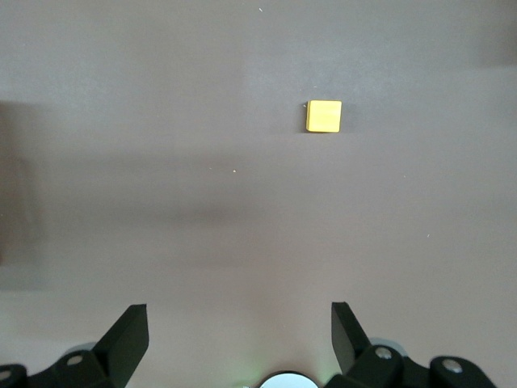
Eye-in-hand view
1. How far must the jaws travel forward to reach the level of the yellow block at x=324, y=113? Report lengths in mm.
368 millimetres.
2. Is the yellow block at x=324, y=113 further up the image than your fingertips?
Yes.
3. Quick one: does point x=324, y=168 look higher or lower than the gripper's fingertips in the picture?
Higher.
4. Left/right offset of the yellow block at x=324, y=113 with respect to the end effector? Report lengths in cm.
Right 11.9 centimetres.
